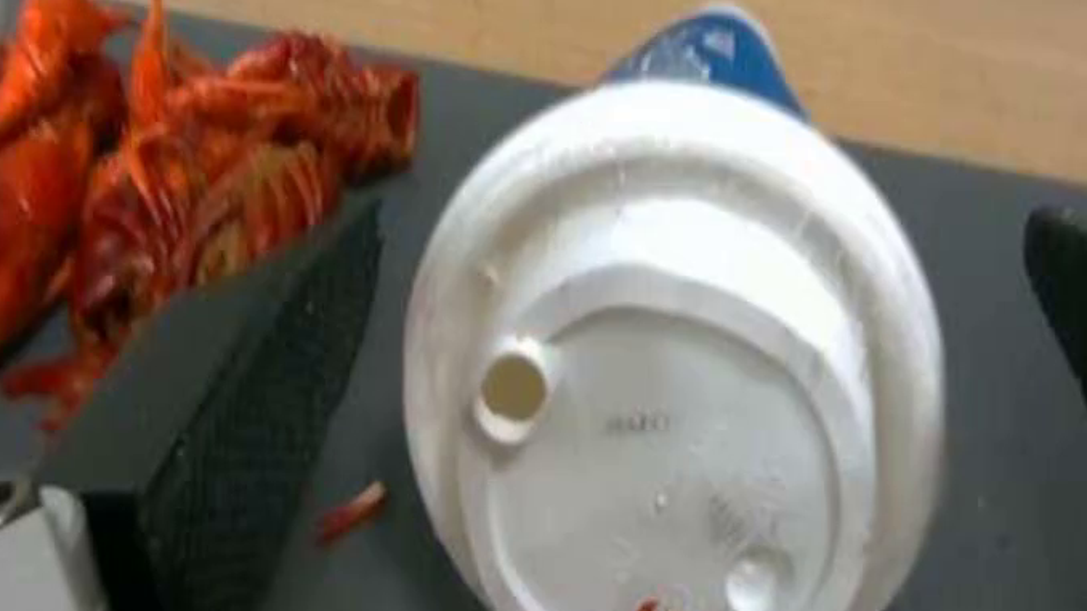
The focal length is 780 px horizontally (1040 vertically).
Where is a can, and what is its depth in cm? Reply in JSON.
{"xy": [670, 368], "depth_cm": 10.8}
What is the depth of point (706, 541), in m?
0.117
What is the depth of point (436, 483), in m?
0.131
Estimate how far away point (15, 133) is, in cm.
19.4
